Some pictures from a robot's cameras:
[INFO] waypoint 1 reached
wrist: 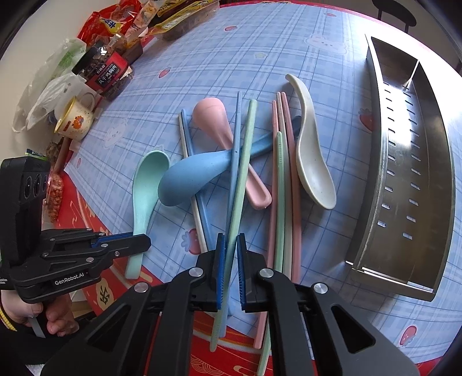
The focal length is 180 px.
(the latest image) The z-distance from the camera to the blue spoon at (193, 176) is 0.14 m.
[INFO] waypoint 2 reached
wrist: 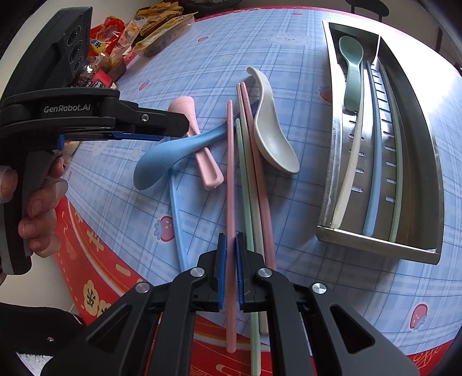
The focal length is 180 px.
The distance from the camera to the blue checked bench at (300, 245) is 0.11 m.
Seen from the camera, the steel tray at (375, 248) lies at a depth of 0.06 m.
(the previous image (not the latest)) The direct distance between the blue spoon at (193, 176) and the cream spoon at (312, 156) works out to 0.10 m.
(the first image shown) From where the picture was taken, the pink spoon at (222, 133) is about 0.16 m away.
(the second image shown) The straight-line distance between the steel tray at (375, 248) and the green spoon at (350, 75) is 0.16 m.
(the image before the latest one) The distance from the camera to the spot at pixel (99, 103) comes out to 0.33 m.
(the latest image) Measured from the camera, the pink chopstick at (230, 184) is 0.13 m away.
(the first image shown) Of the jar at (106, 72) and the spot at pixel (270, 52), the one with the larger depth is the jar at (106, 72).
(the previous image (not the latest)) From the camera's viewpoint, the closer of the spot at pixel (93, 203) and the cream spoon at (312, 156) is the cream spoon at (312, 156).
